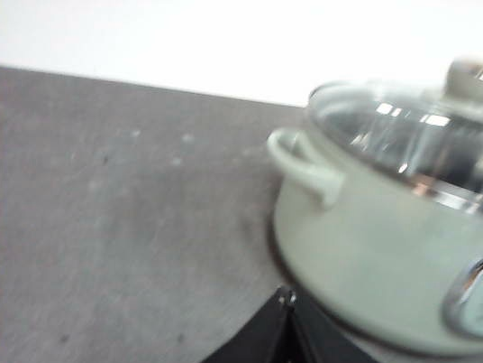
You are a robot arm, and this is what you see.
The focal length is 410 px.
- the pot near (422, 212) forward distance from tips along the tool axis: 0.116 m
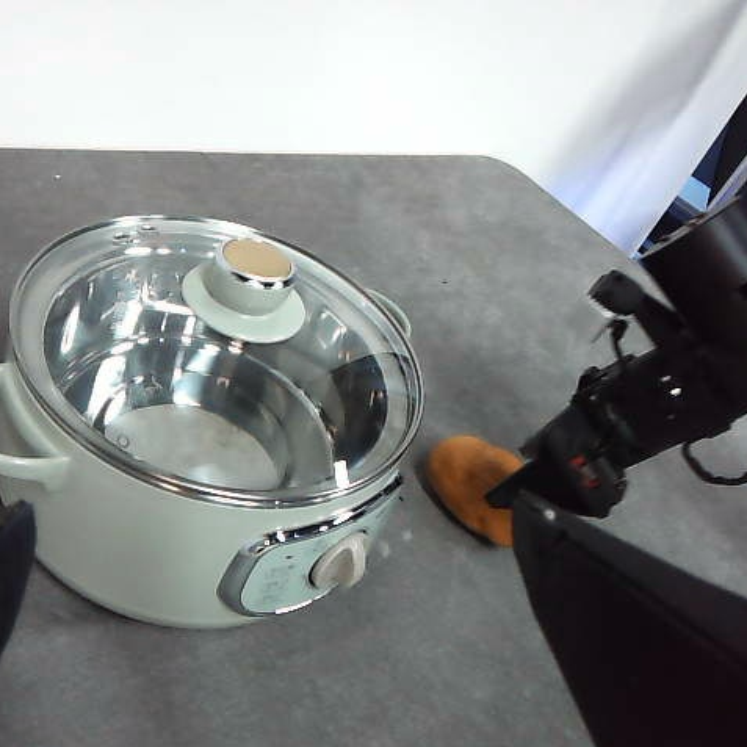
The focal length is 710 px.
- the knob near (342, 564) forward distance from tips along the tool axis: 0.205 m
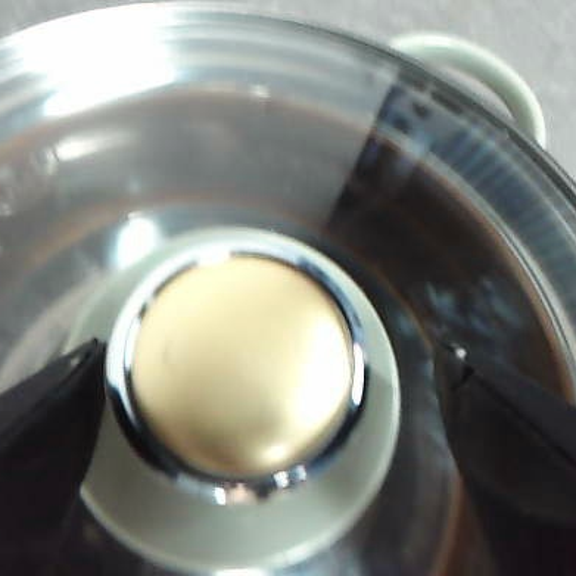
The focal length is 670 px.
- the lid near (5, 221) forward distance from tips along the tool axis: 0.086 m
